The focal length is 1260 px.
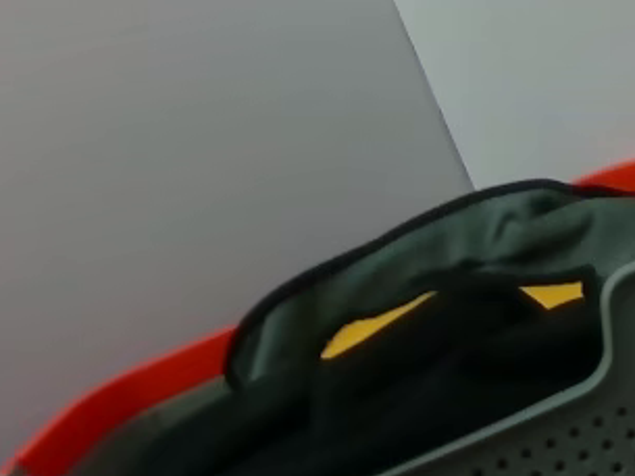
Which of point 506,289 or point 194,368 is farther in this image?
point 194,368

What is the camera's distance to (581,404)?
0.48 m

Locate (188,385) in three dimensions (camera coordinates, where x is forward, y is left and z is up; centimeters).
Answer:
(75.5, 7.6, -8.8)

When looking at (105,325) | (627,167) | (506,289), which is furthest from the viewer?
(105,325)

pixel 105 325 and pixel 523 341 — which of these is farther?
pixel 105 325

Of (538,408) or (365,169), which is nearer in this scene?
(538,408)

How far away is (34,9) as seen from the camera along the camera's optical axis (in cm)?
76.6

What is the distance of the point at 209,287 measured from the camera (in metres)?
0.80

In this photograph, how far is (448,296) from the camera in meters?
0.54

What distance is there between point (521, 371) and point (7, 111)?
15.73 inches

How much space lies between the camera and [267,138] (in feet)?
2.66

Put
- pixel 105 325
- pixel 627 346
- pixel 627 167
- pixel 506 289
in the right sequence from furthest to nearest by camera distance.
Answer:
pixel 105 325, pixel 627 167, pixel 506 289, pixel 627 346

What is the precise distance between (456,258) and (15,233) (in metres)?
0.26

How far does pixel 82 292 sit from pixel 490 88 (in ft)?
0.92

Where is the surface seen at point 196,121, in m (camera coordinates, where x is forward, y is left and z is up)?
(0.797, 0.075, 0.073)

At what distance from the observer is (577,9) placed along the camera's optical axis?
0.68 m

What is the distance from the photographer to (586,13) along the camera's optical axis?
681 mm

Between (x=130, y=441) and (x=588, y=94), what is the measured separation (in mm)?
327

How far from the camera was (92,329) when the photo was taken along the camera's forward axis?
0.78 metres

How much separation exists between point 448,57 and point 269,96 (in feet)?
0.39

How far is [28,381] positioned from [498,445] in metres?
0.37

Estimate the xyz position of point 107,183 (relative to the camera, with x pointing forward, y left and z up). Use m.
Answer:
(0.780, 0.127, 0.033)

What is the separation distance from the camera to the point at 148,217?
0.79 meters
